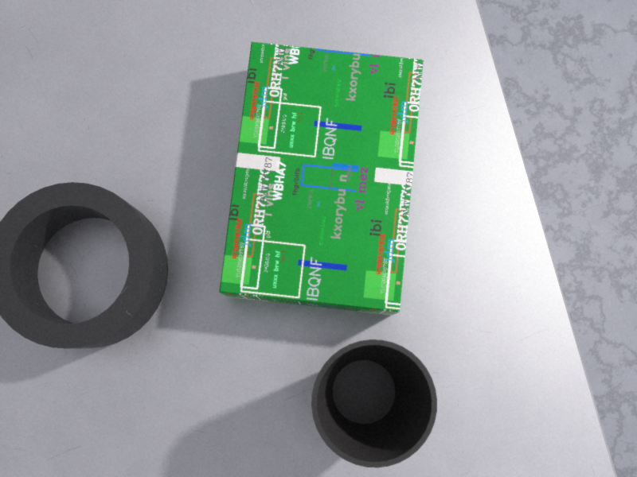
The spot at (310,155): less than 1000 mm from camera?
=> yes
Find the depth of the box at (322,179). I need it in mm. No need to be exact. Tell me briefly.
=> Roughly 485 mm.
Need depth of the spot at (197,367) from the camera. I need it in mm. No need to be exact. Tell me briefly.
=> 518 mm, roughly.
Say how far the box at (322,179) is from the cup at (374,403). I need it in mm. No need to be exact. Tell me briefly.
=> Estimated: 156 mm.
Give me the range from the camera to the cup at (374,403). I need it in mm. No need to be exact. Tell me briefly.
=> Depth: 510 mm.
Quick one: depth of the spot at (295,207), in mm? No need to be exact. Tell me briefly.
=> 483 mm, roughly.
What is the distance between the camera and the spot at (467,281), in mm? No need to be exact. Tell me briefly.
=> Looks like 526 mm.
